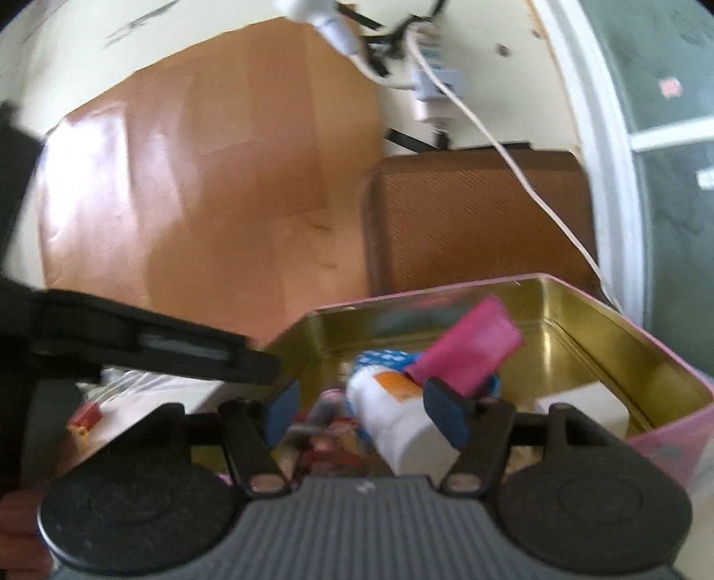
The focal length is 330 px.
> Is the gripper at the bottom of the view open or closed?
The gripper is open.
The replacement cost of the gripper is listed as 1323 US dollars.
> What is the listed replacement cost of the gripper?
The listed replacement cost of the gripper is 1323 US dollars.
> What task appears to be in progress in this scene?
A gripper appears to be reaching towards assorted items in a bin, possibly to pick one of them up.
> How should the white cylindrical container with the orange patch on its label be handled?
It should be grasped gently but firmly around its sides so that it does not slip or become crushed.
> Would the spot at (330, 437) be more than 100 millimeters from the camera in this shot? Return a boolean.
True
